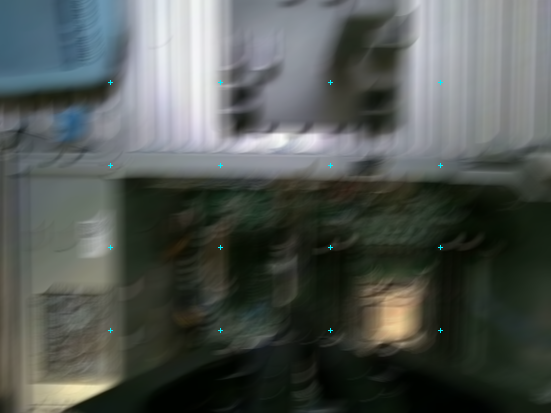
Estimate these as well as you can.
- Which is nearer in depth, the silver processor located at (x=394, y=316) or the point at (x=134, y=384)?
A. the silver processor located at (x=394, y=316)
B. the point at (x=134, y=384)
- B
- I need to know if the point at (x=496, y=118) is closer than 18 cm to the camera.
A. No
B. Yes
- A
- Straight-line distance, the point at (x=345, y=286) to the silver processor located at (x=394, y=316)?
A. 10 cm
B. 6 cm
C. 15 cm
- B
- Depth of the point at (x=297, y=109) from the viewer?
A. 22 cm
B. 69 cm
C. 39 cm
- C
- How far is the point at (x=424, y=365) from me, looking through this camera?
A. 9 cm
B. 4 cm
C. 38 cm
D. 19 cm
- A
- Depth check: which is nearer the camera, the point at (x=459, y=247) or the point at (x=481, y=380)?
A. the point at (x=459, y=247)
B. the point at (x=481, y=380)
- B
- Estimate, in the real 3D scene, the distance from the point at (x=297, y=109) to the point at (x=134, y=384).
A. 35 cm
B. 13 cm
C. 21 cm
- A
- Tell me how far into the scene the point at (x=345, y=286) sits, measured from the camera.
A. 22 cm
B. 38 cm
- B
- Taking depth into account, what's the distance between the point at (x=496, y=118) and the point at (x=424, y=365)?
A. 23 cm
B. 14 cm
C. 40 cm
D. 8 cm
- C
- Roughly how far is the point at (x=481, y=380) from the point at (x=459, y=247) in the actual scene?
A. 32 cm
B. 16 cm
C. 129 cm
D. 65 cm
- A
